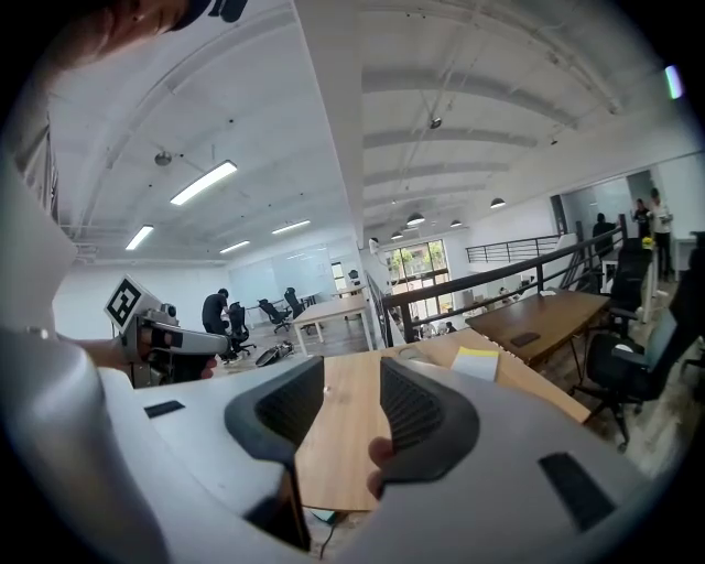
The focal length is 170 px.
Say how far the point at column 251, row 260 is from the point at column 354, row 277.
[A] 3.81 m [B] 9.07 m [C] 5.88 m
-> [A] 3.81 m
How much farther off is the point at column 434, row 160 than the point at column 246, row 137?
[A] 0.42 m [B] 2.97 m [C] 1.55 m [D] 0.81 m
-> [C] 1.55 m
How much greater is the camera distance to the point at column 354, row 277 than to the point at column 357, row 305?
[A] 5.14 m [B] 2.36 m [C] 3.48 m [D] 1.60 m
-> [C] 3.48 m
Compare the point at column 251, row 260 with the point at column 479, row 162: which one is closer to the camera?
[A] the point at column 251, row 260 [B] the point at column 479, row 162
-> [B] the point at column 479, row 162
Given 1 m, is the point at column 354, row 198 nearer the camera than that?
[A] No [B] Yes
-> [A] No
